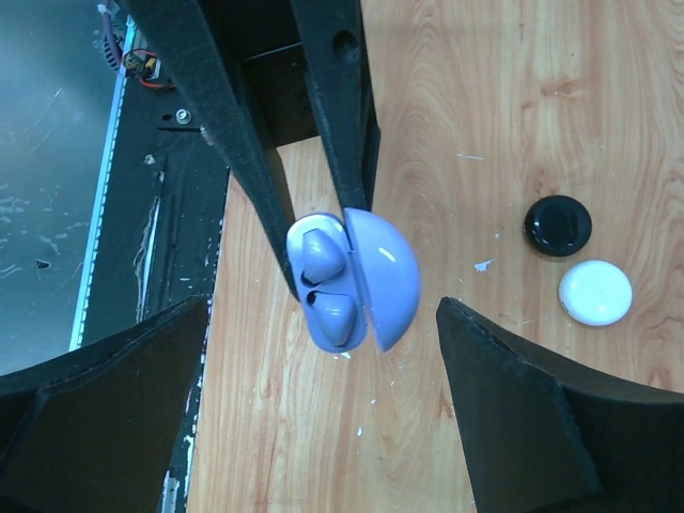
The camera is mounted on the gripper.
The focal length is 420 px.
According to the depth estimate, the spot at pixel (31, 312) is 0.380 meters from the camera.
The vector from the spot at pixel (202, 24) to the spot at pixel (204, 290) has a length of 0.276 meters.
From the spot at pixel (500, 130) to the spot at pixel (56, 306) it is 0.427 meters.
